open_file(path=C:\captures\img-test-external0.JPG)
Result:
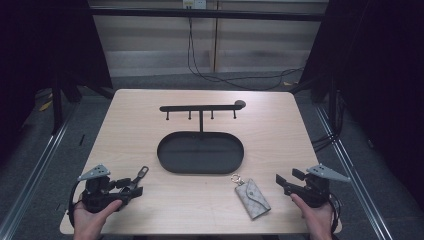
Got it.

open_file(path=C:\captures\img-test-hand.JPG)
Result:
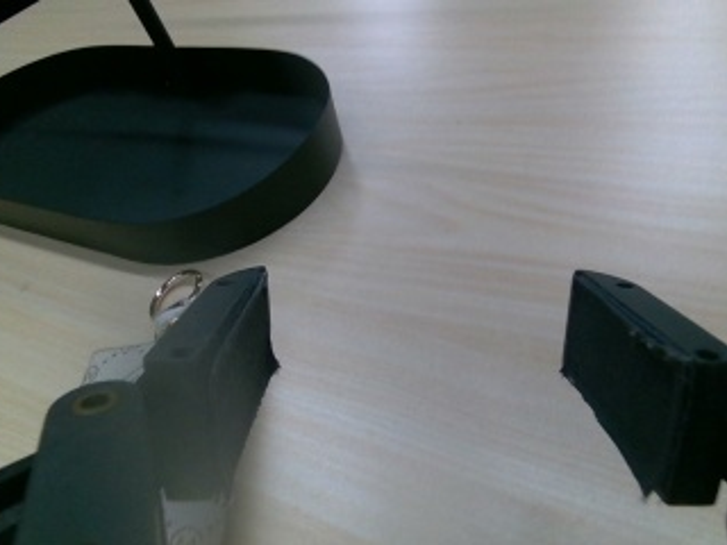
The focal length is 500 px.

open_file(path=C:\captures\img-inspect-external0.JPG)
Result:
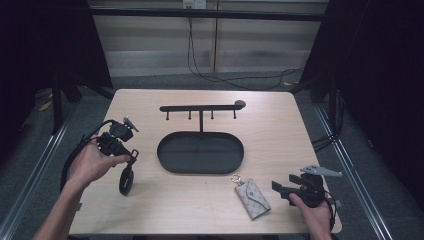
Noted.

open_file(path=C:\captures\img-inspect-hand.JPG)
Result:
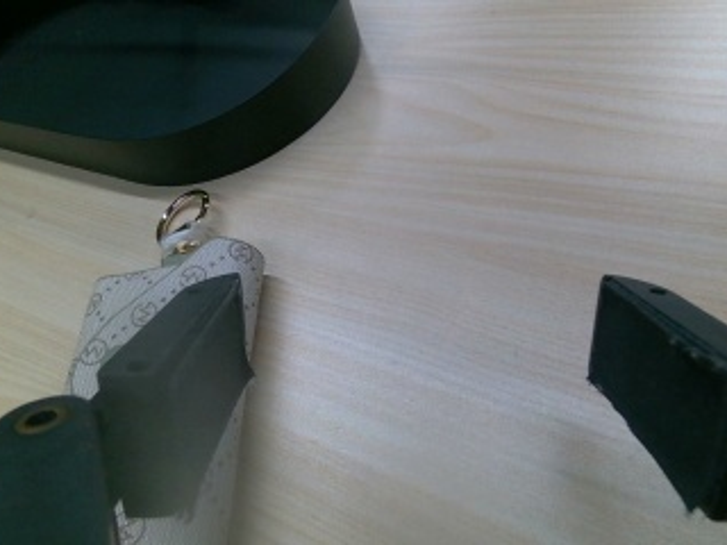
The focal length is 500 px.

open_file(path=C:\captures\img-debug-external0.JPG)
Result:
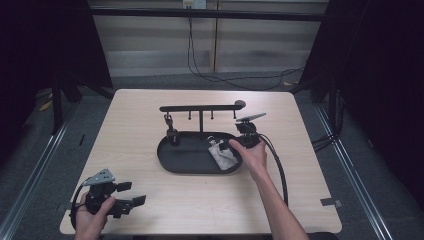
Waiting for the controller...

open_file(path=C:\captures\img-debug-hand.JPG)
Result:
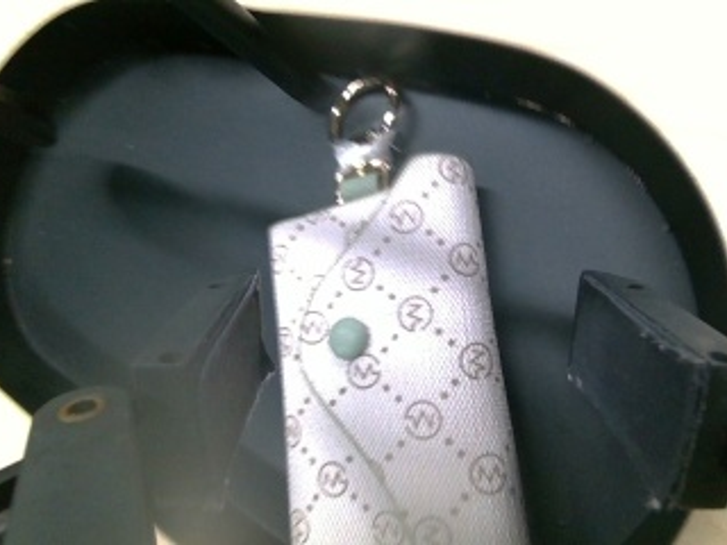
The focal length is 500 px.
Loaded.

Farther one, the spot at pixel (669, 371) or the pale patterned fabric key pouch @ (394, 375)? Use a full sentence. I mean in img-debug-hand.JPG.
When the spot at pixel (669, 371) and the pale patterned fabric key pouch @ (394, 375) are compared by camera distance, the farther is the pale patterned fabric key pouch @ (394, 375).

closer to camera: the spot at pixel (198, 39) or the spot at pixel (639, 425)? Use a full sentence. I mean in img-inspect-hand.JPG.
In the depth comparison of the spot at pixel (198, 39) and the spot at pixel (639, 425), the closer one is the spot at pixel (639, 425).

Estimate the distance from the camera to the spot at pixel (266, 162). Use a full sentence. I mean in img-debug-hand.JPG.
The spot at pixel (266, 162) appears at a camera distance of 179 millimeters.

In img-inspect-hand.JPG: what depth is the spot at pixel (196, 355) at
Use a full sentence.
The camera's distance to the spot at pixel (196, 355) comes out to 76 millimeters.

